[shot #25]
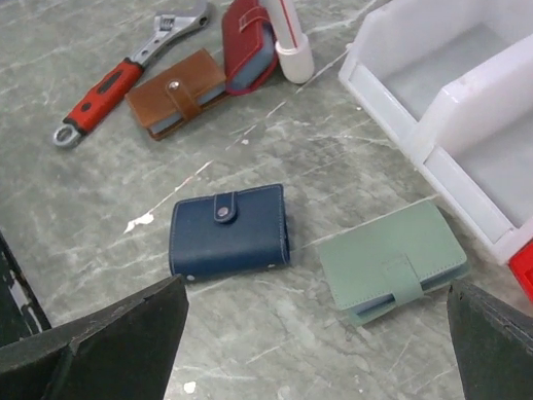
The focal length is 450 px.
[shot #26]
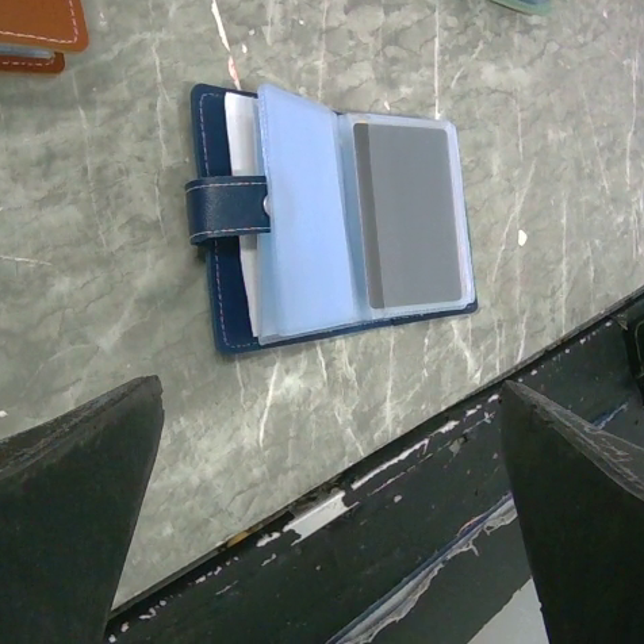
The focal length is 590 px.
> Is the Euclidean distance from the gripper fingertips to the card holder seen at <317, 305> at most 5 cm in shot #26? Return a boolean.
False
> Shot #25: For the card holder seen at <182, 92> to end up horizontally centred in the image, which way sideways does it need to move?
Right.
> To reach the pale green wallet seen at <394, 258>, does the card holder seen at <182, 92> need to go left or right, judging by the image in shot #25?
Right.
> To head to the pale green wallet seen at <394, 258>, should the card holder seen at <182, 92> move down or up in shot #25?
Down.
